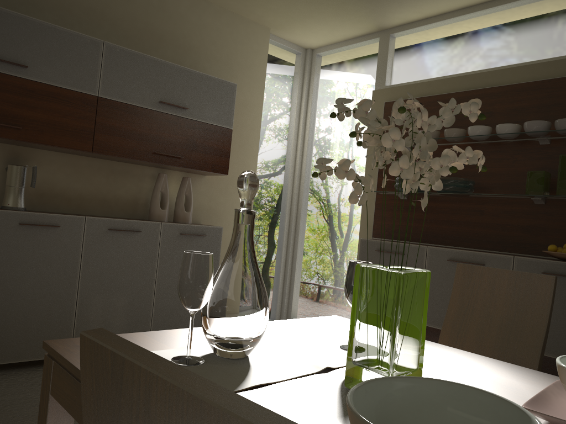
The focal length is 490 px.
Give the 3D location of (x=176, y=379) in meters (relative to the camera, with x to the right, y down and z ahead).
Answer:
(-0.06, 0.10, 0.28)

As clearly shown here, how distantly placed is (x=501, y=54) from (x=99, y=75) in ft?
9.78

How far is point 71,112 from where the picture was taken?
3280mm

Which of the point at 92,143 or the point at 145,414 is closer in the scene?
the point at 145,414

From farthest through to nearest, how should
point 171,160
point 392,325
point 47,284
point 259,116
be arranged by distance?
point 259,116 → point 171,160 → point 47,284 → point 392,325

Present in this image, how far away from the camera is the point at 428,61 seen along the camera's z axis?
4.24 meters

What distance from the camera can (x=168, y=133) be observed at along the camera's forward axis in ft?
12.4

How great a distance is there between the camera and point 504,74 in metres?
3.62

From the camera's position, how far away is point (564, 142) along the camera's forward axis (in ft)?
10.6

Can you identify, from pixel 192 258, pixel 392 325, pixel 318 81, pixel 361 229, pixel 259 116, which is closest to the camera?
pixel 392 325

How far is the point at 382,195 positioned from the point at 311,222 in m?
1.04

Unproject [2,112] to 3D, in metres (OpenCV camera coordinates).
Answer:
(-1.72, -0.61, 3.01)

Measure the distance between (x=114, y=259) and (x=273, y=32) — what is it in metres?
2.80

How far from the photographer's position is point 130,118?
3.56 meters

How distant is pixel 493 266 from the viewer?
3.17 m

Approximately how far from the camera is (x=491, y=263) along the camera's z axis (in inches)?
125

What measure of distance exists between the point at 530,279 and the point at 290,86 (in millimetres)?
3921

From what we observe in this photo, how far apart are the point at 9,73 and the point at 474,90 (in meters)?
3.23

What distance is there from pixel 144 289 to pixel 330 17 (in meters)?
2.87

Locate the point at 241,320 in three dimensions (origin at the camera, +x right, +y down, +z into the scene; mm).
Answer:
(-90, 235, 1059)

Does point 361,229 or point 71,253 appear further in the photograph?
point 361,229

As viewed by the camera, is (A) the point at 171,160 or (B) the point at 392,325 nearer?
(B) the point at 392,325

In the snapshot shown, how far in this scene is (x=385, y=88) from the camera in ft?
14.5
